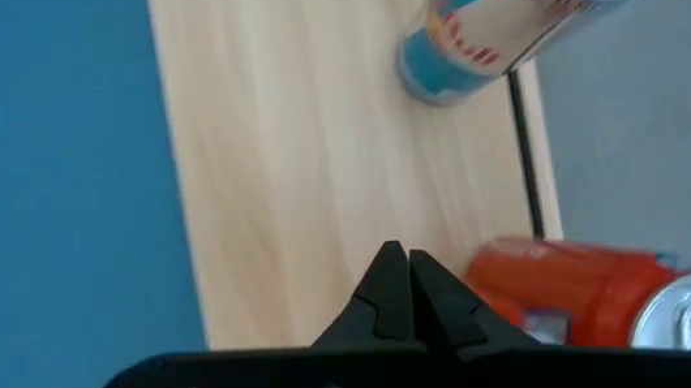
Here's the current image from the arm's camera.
**Question:** Range to the surface at (131, 201)?
[A] 181 mm [B] 84 mm [C] 123 mm [D] 266 mm
**Answer:** [D]

**Question:** Range to the surface at (484, 171)?
[A] 152 mm [B] 243 mm
**Answer:** [B]

**Question:** Range to the surface at (531, 86)?
[A] 255 mm [B] 445 mm
**Answer:** [A]

**Question:** Range to the surface at (511, 205)?
[A] 243 mm [B] 128 mm
**Answer:** [A]

**Question:** Range to the surface at (676, 1)?
[A] 1223 mm [B] 665 mm
**Answer:** [A]

**Question:** Range to the surface at (634, 190)?
[A] 1181 mm [B] 331 mm [C] 625 mm [D] 2231 mm
**Answer:** [A]

**Question:** From the camera, how far is the surface at (440, 17)?
[A] 171 mm [B] 81 mm
**Answer:** [A]

**Question:** Q: distance between the surface at (440, 17) and the surface at (676, 1)?
[A] 791 mm [B] 1521 mm
**Answer:** [B]

